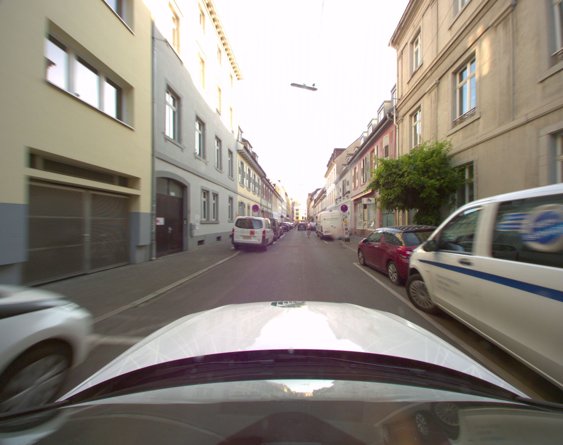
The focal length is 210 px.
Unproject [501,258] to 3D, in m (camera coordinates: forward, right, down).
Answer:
(2.05, 2.10, 0.35)

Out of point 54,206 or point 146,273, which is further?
point 146,273

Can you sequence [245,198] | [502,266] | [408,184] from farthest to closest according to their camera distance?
[245,198] > [408,184] > [502,266]

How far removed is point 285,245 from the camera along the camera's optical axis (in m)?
15.2

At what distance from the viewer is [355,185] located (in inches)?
905

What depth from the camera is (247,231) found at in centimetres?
1117

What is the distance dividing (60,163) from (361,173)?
66.5ft

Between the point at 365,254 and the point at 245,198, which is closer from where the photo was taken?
the point at 365,254

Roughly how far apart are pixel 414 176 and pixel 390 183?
1.20 meters

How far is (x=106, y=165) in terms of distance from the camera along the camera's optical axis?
598 centimetres

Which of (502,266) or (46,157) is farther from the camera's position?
(46,157)

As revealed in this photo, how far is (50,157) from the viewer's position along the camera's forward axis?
4852 millimetres

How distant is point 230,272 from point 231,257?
3154 millimetres

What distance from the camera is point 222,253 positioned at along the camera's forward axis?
10803 mm

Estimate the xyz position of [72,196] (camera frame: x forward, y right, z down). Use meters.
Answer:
(5.37, -5.44, -0.63)

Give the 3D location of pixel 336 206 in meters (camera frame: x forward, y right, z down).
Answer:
(33.81, 8.27, -2.41)

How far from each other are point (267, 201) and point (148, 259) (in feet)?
93.6

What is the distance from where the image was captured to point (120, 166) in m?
6.48

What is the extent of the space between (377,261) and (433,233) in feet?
10.7

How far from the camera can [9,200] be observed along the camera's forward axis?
401cm

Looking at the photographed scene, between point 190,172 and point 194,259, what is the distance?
4603mm

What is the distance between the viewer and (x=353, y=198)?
866 inches

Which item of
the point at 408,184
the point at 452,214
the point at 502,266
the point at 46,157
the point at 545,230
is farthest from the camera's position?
the point at 408,184
